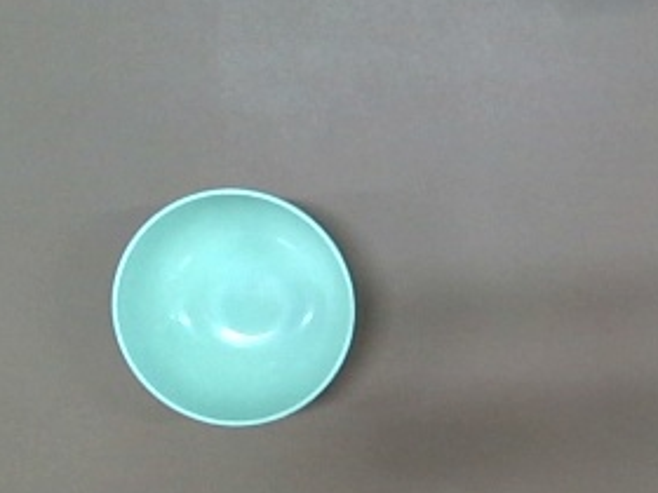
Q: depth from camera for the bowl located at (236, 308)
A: 0.549 meters
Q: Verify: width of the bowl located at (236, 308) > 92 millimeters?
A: yes
